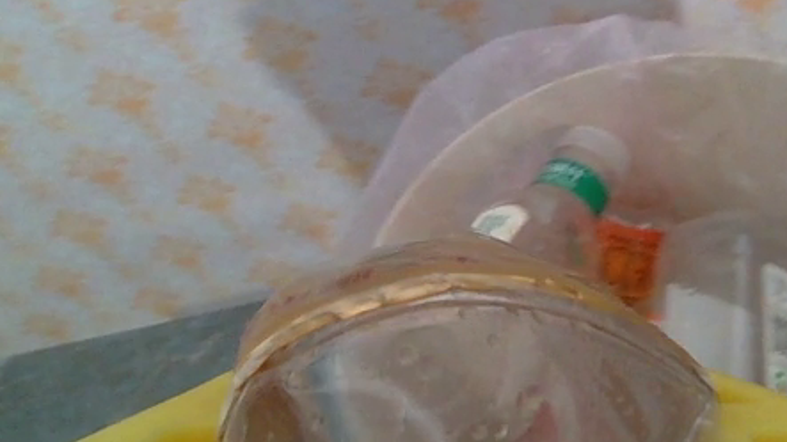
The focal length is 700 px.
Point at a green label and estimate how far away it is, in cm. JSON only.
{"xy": [567, 174], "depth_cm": 35.4}
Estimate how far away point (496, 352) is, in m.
0.07
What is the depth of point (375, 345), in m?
0.07
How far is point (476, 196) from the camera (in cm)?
36.6
